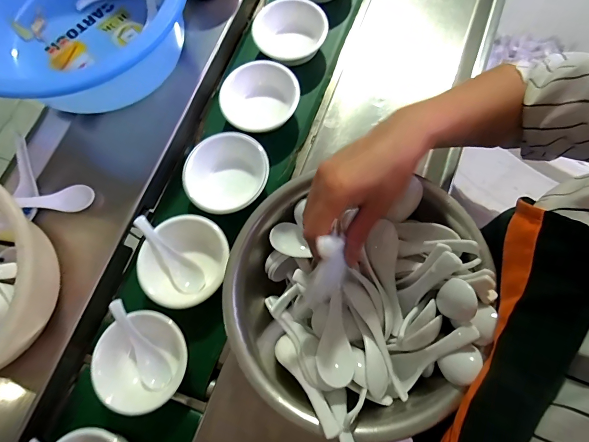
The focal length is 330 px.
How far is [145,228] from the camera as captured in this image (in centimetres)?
44.6

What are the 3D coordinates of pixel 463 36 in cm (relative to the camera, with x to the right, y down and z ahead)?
(30.4, -32.8, 57.4)

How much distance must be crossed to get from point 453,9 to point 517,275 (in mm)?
503

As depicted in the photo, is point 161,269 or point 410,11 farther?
point 410,11

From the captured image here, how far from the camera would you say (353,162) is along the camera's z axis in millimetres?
247

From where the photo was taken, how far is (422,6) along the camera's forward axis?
554 mm

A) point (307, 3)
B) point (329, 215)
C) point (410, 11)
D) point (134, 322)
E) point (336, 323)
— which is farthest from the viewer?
point (410, 11)

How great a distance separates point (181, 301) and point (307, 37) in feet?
1.468

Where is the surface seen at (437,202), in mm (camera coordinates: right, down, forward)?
(142, -17, 316)

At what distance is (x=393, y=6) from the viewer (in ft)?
1.905

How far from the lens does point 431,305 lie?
29.1cm

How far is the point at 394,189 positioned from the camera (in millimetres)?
252

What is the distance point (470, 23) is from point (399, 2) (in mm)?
126

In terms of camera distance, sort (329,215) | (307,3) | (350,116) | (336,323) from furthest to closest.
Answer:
1. (307,3)
2. (350,116)
3. (336,323)
4. (329,215)

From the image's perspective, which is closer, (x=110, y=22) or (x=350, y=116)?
(x=350, y=116)

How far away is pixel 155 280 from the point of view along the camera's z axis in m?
0.439

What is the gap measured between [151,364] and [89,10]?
20.99 inches

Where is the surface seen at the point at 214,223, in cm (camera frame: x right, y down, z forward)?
(-10.2, 0.4, 45.0)

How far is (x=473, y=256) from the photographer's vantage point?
0.280m

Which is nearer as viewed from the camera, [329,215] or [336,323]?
[329,215]

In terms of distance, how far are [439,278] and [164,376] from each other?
353 mm

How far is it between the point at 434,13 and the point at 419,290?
1.655ft

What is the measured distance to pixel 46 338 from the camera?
44.5 centimetres
